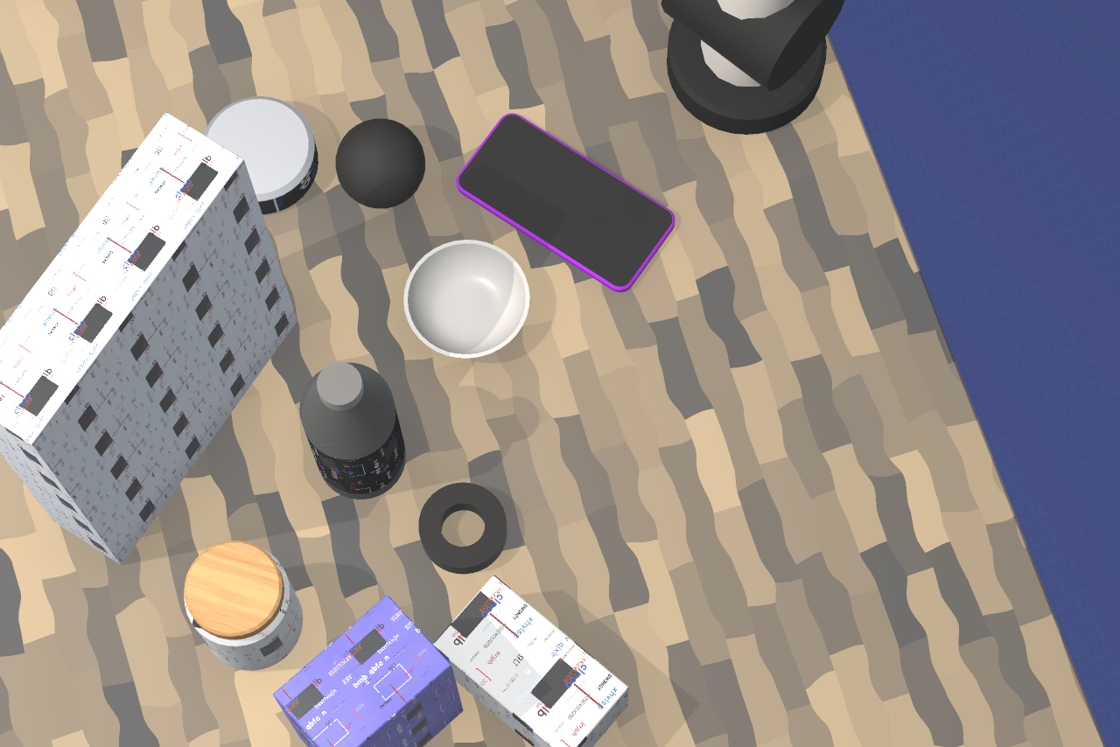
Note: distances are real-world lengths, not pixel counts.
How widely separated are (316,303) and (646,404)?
0.841 feet

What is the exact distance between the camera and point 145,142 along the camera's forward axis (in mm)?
1556

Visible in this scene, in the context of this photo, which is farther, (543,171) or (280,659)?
(543,171)

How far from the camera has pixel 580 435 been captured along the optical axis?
1810 millimetres

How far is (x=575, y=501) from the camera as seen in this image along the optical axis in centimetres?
179.4

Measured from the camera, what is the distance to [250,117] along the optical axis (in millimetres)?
1854

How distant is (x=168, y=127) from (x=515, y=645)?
1.388 feet

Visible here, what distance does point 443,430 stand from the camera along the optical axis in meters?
1.812

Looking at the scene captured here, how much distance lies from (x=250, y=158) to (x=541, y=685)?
0.459 meters

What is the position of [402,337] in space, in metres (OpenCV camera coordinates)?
(-0.116, -0.027, 1.835)

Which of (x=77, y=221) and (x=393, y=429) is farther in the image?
(x=77, y=221)

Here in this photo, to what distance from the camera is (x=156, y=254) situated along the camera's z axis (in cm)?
153.2

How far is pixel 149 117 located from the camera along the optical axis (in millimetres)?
1893

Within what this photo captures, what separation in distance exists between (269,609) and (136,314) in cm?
24.2

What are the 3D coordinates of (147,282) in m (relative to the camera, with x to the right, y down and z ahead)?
(-0.253, -0.056, 1.526)

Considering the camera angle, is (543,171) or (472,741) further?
(543,171)

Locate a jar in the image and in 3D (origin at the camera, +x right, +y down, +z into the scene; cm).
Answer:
(243, 605), at (-21.2, 15.5, 166.2)

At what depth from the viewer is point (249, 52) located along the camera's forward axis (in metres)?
1.909
